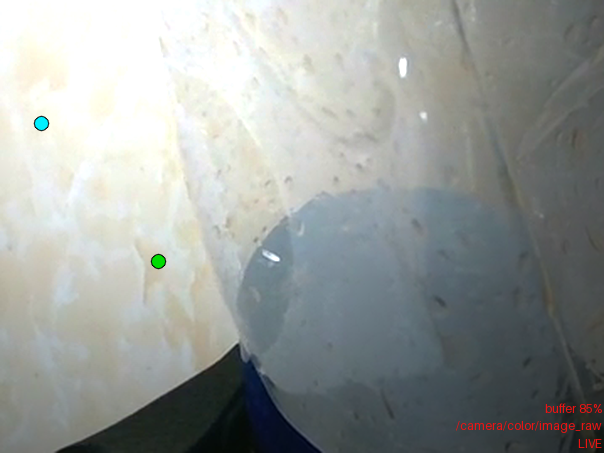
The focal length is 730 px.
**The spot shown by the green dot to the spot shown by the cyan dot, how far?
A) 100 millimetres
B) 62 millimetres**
A

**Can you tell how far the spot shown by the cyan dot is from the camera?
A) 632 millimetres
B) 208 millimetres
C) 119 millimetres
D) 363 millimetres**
D

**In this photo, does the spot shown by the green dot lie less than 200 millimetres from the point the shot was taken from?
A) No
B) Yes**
A

